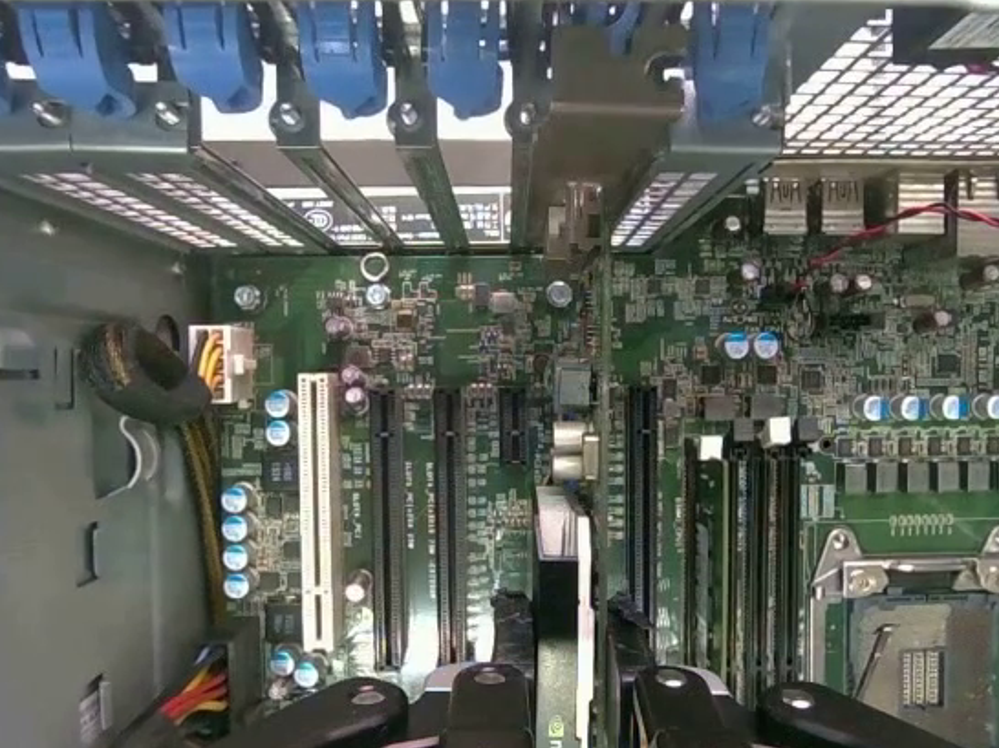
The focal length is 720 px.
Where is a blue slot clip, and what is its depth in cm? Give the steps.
Position in the image: (343, 44)
Edge pixels: (302, 63), (380, 53)
Size in pixels = √((380 - 302)² + (63 - 53)²) = 79 px
True size ≈ 1.2 cm
Distance = focal length × true size / size in pixels = 720 × 1.2 / 79 = 10.9 cm
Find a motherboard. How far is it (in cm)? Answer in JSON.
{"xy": [827, 353], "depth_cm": 23.6}
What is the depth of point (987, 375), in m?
0.238
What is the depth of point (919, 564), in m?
0.233
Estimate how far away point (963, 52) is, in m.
0.104
